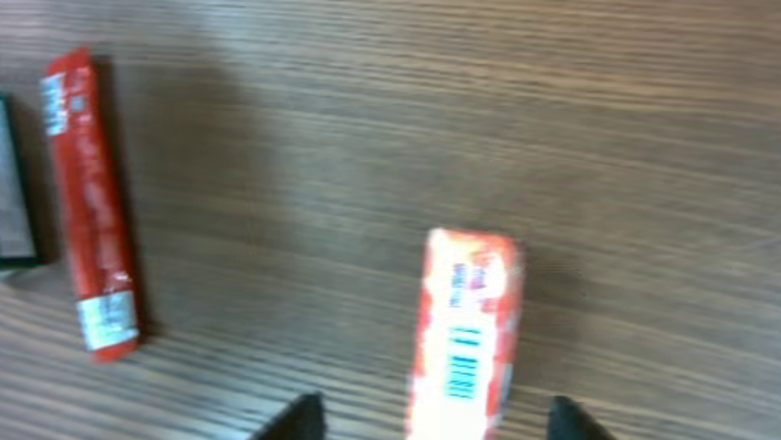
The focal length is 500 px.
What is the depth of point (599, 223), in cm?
19.9
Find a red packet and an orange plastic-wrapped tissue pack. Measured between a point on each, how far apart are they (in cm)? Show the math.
Red packet: at (96, 236), depth ≈ 23.6 cm
Orange plastic-wrapped tissue pack: at (472, 268), depth ≈ 15.5 cm
Offset in the image plane ≈ 17.5 cm
Depth offset = 23.6 - 15.5 = 8.1 cm
Distance = √(offset in the image plane² + depth offset²) = √(17.5² + 8.1²) = 19.3 cm
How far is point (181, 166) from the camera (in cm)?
23.7
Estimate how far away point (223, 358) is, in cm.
23.2
